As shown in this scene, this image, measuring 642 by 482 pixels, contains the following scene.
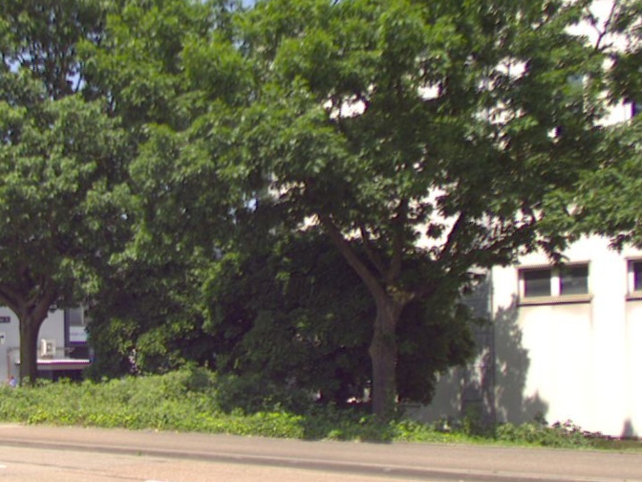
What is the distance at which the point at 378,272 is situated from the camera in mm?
24503

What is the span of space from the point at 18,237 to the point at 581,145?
15548 millimetres

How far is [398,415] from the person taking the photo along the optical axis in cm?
2252

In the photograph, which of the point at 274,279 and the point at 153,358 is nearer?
the point at 274,279

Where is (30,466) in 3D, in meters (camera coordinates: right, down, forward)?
(-4.59, 3.49, 14.54)

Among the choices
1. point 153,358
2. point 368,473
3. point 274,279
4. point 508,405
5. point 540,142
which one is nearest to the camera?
point 368,473

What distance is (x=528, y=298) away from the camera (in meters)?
30.6

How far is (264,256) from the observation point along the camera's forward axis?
25483 millimetres

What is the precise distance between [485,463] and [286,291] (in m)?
9.90

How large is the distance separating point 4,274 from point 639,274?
19243 mm

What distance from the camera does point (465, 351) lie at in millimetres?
24865

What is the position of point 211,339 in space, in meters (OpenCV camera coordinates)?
(-3.09, 2.72, 27.21)

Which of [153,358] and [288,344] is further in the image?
[153,358]

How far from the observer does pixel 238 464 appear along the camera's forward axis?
15942 mm

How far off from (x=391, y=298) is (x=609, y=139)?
6137 mm

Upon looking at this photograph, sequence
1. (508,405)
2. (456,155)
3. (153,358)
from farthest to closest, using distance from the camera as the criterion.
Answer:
(508,405) > (153,358) > (456,155)

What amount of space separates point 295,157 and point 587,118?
5741mm

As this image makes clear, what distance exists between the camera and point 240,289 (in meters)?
25.1

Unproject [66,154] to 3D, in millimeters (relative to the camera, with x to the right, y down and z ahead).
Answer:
(-7158, -2473, 26683)

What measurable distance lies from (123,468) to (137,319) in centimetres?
1262

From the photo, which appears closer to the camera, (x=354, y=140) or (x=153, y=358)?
(x=354, y=140)

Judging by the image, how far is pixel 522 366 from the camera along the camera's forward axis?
3031 cm

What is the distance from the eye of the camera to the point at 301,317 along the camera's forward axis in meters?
23.6
